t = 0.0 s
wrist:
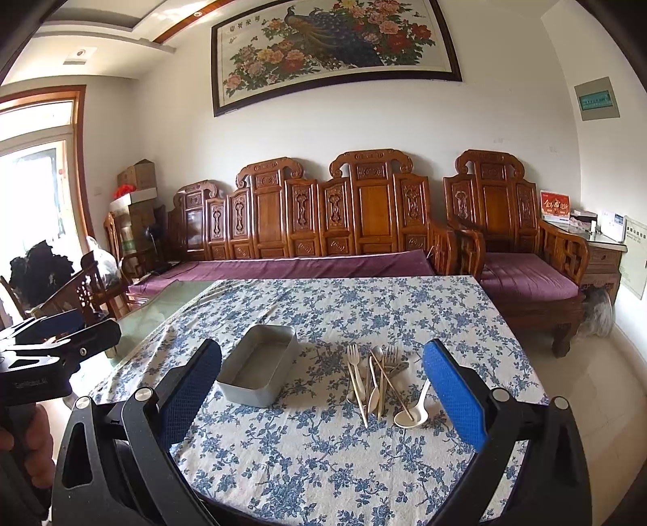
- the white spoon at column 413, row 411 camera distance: 0.360 m
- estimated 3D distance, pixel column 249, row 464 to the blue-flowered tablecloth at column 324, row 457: 0.119 m
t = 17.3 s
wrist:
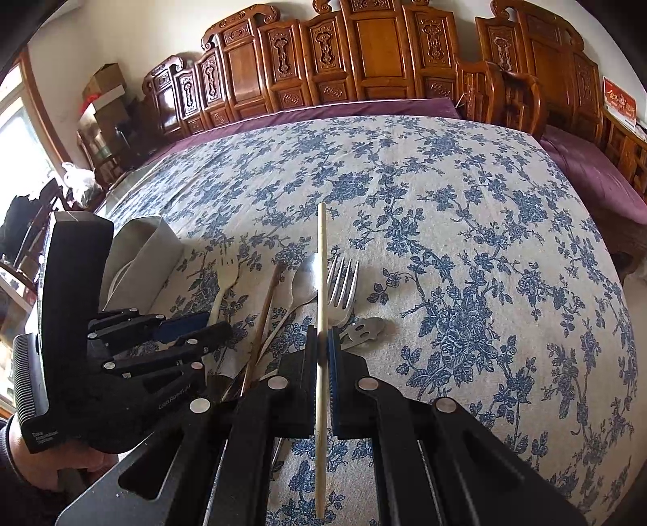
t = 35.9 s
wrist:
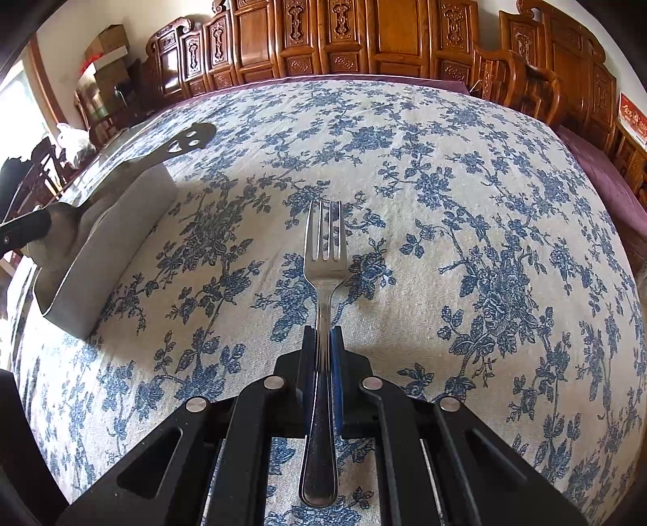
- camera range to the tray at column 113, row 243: 0.169 m
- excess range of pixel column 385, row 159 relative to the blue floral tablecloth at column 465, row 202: 0.043 m
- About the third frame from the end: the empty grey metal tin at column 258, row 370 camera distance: 0.513 m
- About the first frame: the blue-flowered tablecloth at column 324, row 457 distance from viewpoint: 0.306 m
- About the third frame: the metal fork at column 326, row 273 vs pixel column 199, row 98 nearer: the metal fork at column 326, row 273
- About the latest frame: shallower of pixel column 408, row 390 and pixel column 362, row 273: pixel column 408, row 390
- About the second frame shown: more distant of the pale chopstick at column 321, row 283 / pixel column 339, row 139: pixel column 339, row 139
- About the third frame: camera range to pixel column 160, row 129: 0.445 m
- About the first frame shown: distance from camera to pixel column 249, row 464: 0.295 m
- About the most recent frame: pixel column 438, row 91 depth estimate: 0.345 m
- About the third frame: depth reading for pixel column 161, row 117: 0.520 m
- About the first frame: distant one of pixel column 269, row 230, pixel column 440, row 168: pixel column 269, row 230
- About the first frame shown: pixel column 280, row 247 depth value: 1.663 m
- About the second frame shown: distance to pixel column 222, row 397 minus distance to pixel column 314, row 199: -0.126 m
